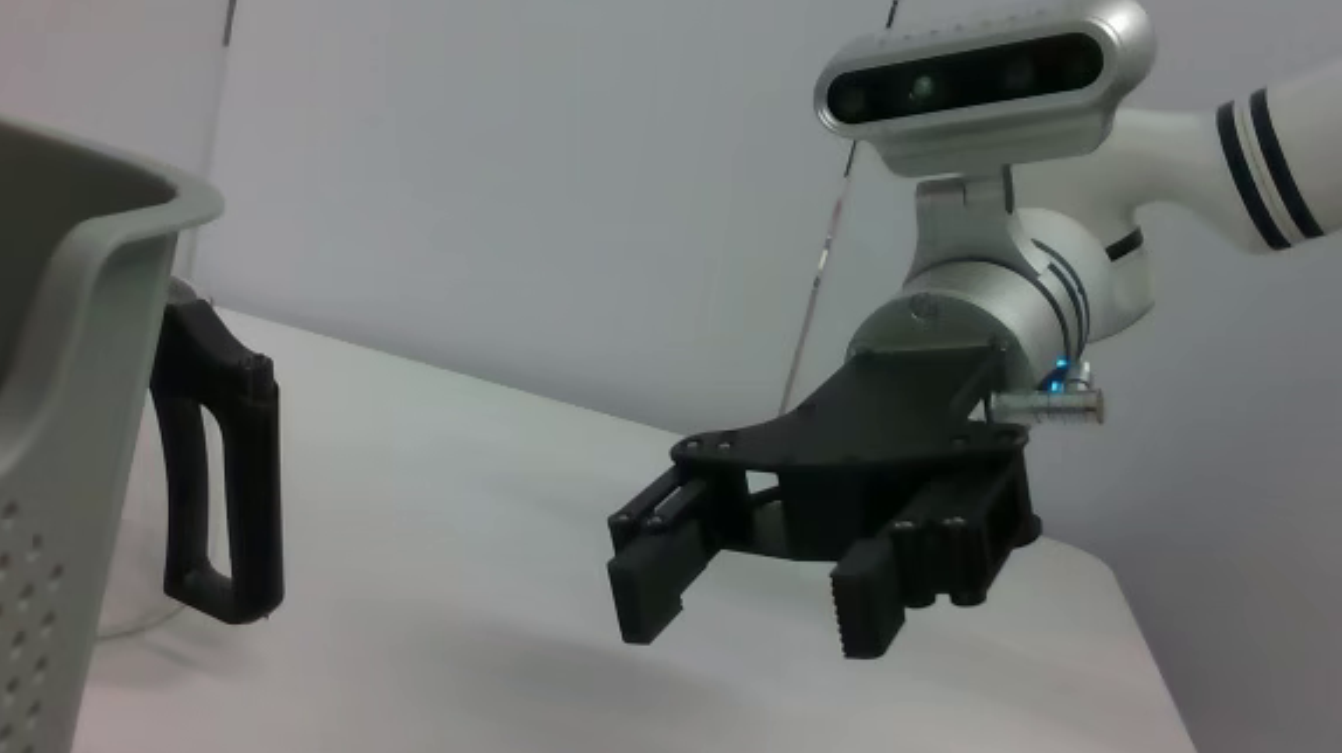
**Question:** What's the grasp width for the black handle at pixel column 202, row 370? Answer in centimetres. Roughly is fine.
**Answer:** 4

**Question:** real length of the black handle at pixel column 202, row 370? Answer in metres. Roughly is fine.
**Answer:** 0.11

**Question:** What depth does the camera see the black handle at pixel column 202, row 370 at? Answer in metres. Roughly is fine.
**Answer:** 0.46

